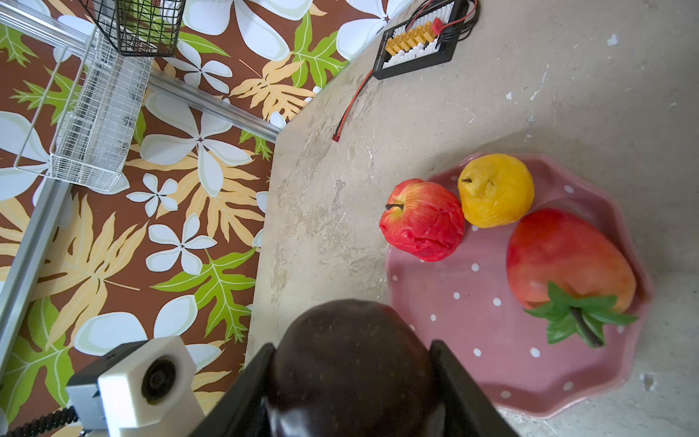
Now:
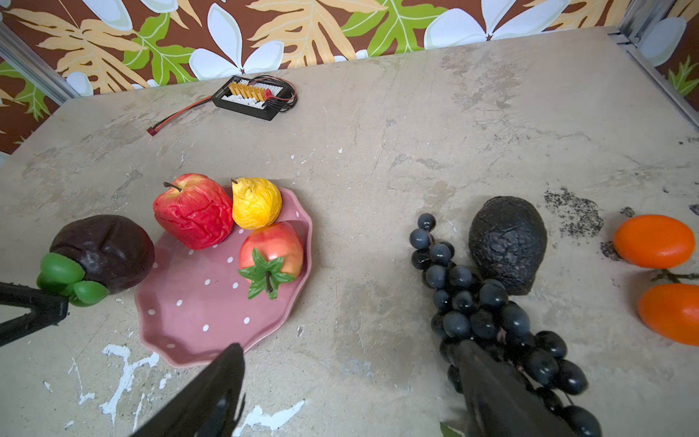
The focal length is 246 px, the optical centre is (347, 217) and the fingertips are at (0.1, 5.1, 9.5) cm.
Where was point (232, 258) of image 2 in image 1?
[478, 265]
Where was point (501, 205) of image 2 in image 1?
out of view
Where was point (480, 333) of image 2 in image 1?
out of view
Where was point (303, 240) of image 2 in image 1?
[615, 238]
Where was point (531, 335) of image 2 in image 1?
out of view
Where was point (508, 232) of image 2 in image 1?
out of view
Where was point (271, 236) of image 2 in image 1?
[562, 253]
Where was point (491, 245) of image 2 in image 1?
out of view
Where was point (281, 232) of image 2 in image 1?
[579, 242]
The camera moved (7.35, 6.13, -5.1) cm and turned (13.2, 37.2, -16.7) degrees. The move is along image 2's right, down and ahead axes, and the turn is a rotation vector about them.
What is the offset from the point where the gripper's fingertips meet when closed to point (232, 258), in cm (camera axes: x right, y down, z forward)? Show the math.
Same point in image 1: (478, 265)
Lens distortion: small
With the camera's turn undone = (478, 265) rotated by (-13.2, -37.2, 16.7) degrees = (285, 334)
Parallax in y = 334 - 258 = 76 px
Pixels from centre = 334 - 217 = 117 px
Depth = (focal length * move down - pixels from centre * move ahead) / parallax = (246 * 6.13 - 117 * (-5.1)) / 76 = (1507.98 - (-596.7)) / 76 = 2104.68 / 76 = 27.7 cm
Right of the camera: about -13.1 cm
Down from the camera: about 4.3 cm
From the fingertips = (right, down, depth) - fingertips = (-13.1, 4.3, 27.7) - (0.1, 5.1, 9.5) = (-13.2, -0.8, 18.2) cm
Between the fingers? no
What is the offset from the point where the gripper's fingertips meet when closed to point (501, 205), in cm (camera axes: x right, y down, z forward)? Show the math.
Same point in image 1: out of view, so can't triangulate
Depth: about 21.1 cm
Right of the camera = (x - centre x) * depth / focal length = (501 - 347) * 21.1 / 246 = 13.2 cm
Down from the camera = (y - centre y) * depth / focal length = (205 - 217) * 21.1 / 246 = -1.0 cm
From the fingertips = (right, down, depth) - fingertips = (13.2, -1.0, 21.1) - (0.1, 5.1, 9.5) = (13.1, -6.1, 11.6) cm
Between the fingers? no
